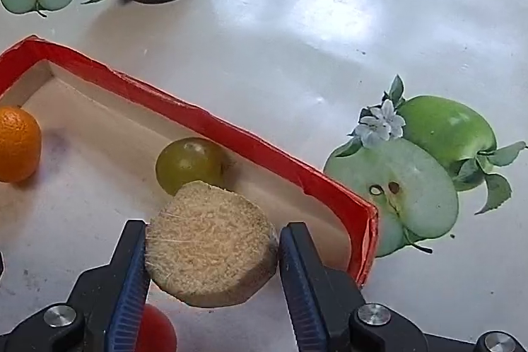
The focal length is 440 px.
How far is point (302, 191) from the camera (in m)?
0.157
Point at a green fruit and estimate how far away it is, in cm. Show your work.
Position in the image: (184, 162)
Edge pixels: (155, 170), (227, 158)
Size in pixels = sqrt((227 - 155)^2 + (170 - 158)^2) = 73 px
Actual size ≈ 2.9 cm
Depth = focal length * actual size / size in pixels = 440 * 2.9 / 73 = 17.5 cm
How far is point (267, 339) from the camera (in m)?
0.140
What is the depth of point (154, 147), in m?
0.199
